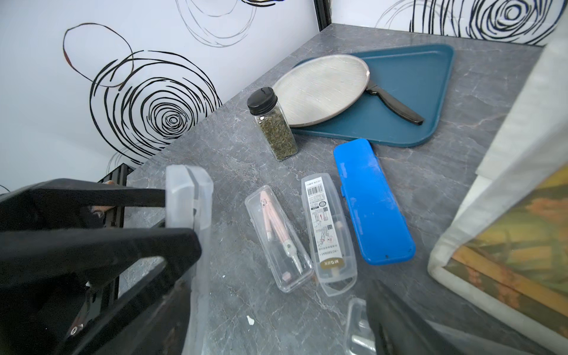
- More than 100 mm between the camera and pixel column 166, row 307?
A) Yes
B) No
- B
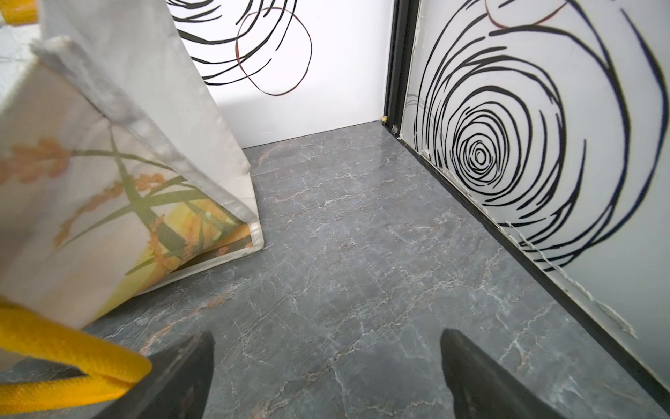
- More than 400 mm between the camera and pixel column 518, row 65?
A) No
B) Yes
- A
